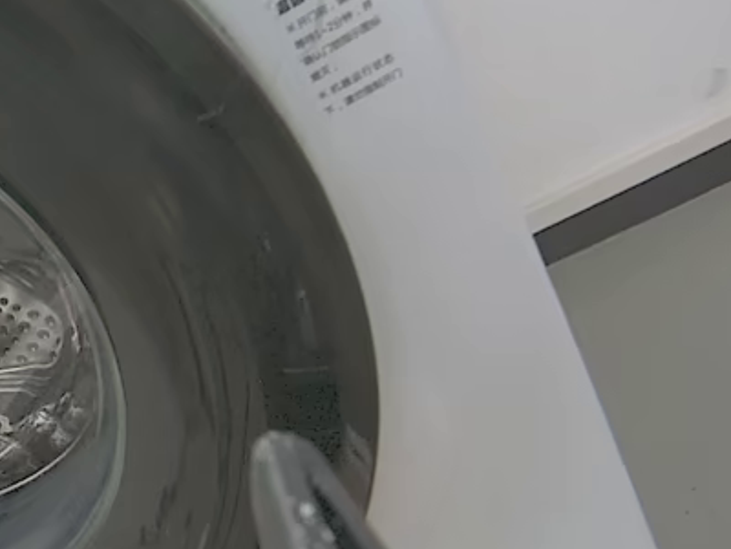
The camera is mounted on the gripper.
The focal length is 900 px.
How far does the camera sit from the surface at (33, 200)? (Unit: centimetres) 32.1 centimetres
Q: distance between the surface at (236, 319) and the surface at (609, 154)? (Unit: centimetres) 71.2 centimetres
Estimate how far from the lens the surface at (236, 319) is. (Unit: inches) 13.2 inches
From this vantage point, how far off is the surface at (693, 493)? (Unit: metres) 0.770 metres
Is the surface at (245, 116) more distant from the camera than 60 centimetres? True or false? false
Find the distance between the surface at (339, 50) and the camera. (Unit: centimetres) 34.2 centimetres
